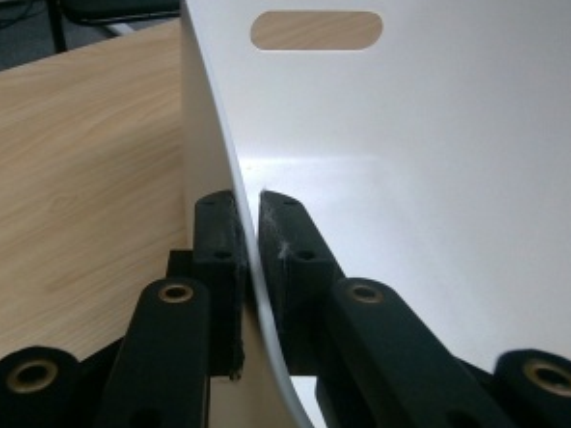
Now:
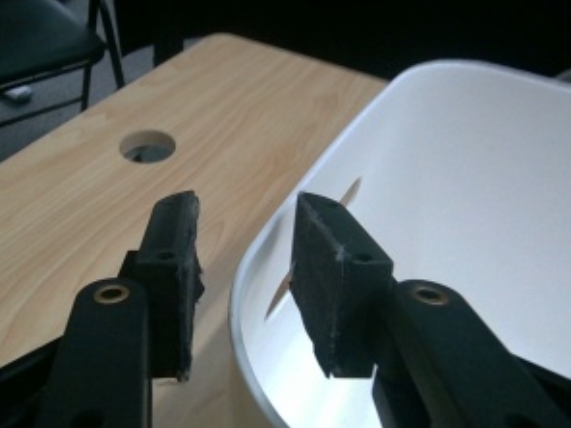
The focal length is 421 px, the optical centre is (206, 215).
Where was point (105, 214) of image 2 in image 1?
[175, 82]
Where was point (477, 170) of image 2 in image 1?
[464, 54]
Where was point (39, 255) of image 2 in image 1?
[120, 96]
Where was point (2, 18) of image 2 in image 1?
out of view
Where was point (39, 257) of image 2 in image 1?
[120, 97]
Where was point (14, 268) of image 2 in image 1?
[101, 100]
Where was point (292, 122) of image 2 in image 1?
hidden
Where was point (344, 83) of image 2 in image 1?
hidden
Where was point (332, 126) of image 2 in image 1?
hidden
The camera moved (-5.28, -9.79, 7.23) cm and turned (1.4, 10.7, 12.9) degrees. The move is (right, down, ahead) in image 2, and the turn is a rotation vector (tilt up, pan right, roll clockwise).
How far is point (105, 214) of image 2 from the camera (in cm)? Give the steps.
Same point in image 1: (175, 82)
Lens distortion: small
With the camera's turn undone = (175, 82) rotated by (-1.4, -10.7, -12.9) degrees = (66, 108)
Shift in y = 108 - 214 = -106 px
Pixels from centre = 108 - 215 = -107 px
Depth = (focal length × move down - pixels from centre × move ahead) / shift = (421 × (-9.79) - (-107) × 7.23) / (-106) = (-4121.59 - (-773.61)) / (-106) = -3347.98 / (-106) = 31.6 cm
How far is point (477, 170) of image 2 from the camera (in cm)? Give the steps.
Same point in image 1: (464, 54)
Lens distortion: small
With the camera's turn undone = (464, 54) rotated by (-1.4, -10.7, -12.9) degrees = (329, 38)
Shift in x = 329 - 477 = -148 px
Pixels from centre = 329 - 206 = 123 px
Depth = (focal length × move right - pixels from centre × move ahead) / shift = (421 × (-5.28) - 123 × 7.23) / (-148) = (-2222.88 - 889.29) / (-148) = -3112.17 / (-148) = 21.0 cm
